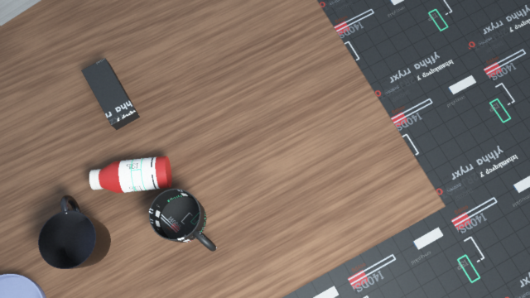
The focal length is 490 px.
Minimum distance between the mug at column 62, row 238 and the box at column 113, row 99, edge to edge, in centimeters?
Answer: 12.1
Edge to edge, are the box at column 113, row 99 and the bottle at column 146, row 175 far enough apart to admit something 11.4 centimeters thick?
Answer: nope
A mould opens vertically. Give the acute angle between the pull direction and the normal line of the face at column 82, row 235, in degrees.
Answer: 0
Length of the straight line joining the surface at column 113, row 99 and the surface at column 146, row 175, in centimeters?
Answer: 13.9
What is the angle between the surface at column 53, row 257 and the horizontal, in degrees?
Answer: 88
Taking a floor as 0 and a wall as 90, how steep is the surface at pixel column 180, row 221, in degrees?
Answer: 0
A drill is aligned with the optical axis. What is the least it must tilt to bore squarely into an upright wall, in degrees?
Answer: 76
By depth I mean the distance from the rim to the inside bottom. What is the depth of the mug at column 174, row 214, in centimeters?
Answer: 6.5
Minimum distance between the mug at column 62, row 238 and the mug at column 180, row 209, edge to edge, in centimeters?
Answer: 7.3
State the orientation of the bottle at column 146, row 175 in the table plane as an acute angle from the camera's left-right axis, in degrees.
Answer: 6
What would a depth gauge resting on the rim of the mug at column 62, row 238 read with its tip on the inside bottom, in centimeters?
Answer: 7.5
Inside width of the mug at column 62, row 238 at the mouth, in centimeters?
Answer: 7.6
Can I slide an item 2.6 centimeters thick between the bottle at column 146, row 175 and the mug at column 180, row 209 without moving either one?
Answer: nope
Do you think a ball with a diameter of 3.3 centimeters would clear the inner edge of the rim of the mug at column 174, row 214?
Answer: yep
